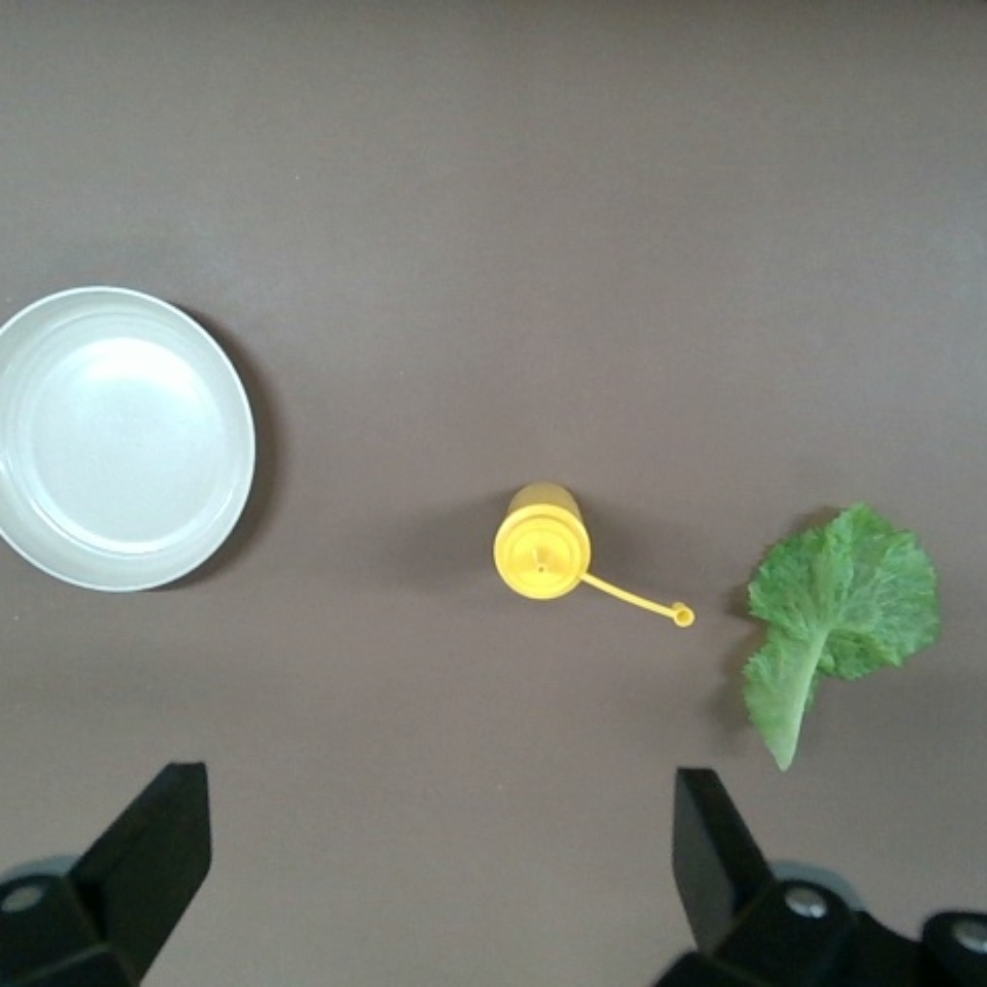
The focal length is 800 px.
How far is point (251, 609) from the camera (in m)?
0.550
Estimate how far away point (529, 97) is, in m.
0.497
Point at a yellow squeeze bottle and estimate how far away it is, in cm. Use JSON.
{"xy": [543, 541], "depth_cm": 37.7}
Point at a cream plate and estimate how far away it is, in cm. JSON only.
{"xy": [110, 436], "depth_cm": 53.5}
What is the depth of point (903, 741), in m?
0.534
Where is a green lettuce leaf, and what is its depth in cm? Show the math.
Position in the image: (842, 611)
Opposite edges: (743, 689), (915, 540)
Span in pixels = √((915 − 743)² + (689 − 540)²) = 228 px
Actual span ≈ 14.6 cm
Depth = focal length × actual span ÷ span in pixels = 800 × 14.6 ÷ 228 = 51.2 cm
